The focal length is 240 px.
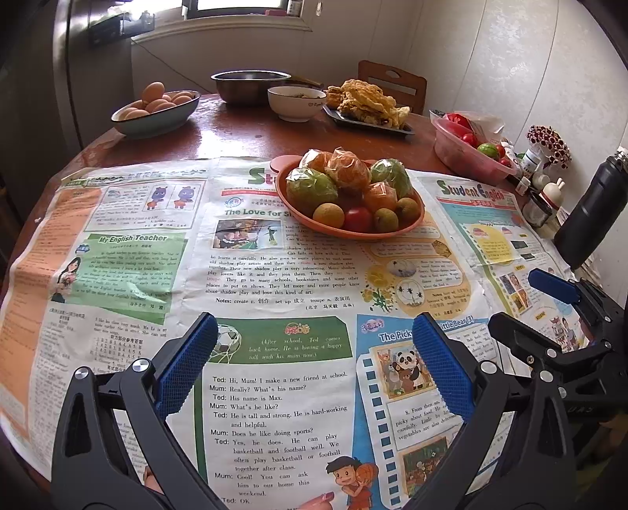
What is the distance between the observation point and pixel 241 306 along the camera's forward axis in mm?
163

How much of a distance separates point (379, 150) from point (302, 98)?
0.16m

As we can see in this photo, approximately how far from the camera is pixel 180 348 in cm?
7.7

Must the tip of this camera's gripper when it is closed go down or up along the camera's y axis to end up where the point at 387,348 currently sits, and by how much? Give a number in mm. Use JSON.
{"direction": "down", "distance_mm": 35}

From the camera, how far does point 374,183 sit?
229 mm

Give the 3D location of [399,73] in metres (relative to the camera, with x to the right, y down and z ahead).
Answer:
(0.448, -0.935, 0.960)

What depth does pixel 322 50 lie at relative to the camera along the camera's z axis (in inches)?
37.11

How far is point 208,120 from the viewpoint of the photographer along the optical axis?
1.265ft

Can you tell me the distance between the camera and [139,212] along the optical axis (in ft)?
0.67

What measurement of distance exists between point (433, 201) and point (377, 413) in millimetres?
272

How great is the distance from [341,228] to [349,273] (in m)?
0.04

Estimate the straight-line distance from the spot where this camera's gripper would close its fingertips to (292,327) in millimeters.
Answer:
36

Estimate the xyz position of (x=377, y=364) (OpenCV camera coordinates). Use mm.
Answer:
(44, 77, 149)

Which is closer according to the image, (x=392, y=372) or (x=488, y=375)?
(x=488, y=375)

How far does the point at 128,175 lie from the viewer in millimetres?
232

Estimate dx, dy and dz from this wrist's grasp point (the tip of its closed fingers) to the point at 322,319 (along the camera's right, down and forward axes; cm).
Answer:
(0.6, 1.3, 3.6)

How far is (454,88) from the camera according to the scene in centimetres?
83.6

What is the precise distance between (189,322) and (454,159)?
0.47m

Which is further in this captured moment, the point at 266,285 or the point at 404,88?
the point at 404,88

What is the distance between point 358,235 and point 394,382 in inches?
4.53

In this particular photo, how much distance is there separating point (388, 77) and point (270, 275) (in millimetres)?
1272

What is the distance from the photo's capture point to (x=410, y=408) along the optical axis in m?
0.13

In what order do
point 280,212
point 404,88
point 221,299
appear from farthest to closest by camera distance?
point 404,88 > point 280,212 > point 221,299

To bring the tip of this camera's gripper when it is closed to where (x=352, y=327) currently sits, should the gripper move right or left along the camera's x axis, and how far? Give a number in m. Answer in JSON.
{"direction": "right", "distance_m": 0.028}

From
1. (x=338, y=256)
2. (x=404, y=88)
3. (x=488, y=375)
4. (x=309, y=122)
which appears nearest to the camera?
(x=488, y=375)

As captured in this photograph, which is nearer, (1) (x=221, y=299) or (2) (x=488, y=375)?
(2) (x=488, y=375)

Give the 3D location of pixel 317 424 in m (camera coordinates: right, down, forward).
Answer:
(0.002, 0.102, 0.117)
